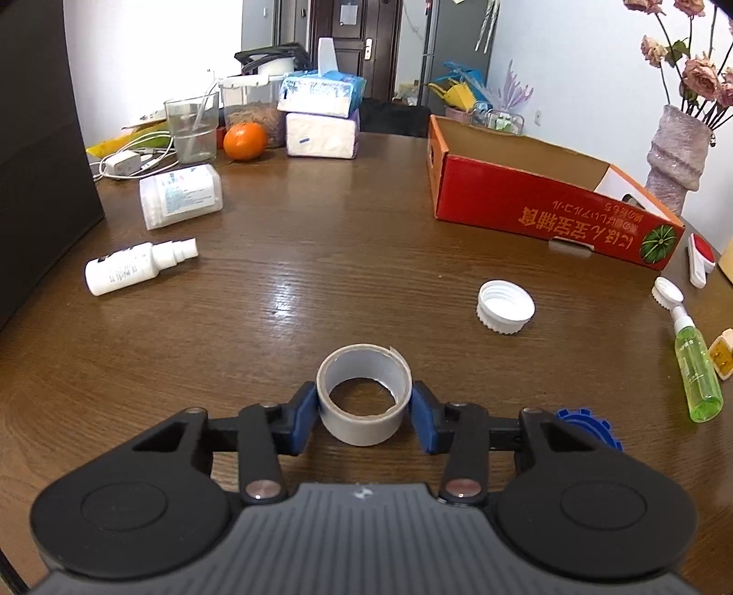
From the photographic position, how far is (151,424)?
0.149 metres

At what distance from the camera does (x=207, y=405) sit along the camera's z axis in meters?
0.163

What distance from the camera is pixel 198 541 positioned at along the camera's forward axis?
0.041m

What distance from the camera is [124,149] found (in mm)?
450

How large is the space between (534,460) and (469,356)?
13.8 cm

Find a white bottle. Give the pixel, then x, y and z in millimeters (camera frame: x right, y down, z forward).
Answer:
(137, 265), at (-172, -30, 216)

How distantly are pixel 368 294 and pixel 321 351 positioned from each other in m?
0.060

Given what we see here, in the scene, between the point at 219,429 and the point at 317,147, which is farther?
the point at 317,147

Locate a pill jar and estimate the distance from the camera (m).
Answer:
(181, 195), 0.281 m

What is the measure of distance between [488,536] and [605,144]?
1.487 metres

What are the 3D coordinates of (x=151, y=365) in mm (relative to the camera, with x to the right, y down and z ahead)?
(-130, 36, 177)

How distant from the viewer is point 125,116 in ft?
7.107

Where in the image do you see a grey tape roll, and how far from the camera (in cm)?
(363, 393), 17.3 cm

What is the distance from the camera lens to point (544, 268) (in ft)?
0.935

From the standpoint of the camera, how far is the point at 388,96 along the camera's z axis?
13.027 ft

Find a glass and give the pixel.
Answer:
(190, 130)

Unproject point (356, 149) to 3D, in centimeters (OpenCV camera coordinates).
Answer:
(-1.4, -23.0, 47.0)

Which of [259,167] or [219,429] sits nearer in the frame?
[219,429]

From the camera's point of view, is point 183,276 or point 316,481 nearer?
point 316,481

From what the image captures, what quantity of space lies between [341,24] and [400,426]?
4.849m

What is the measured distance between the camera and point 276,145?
48.7cm
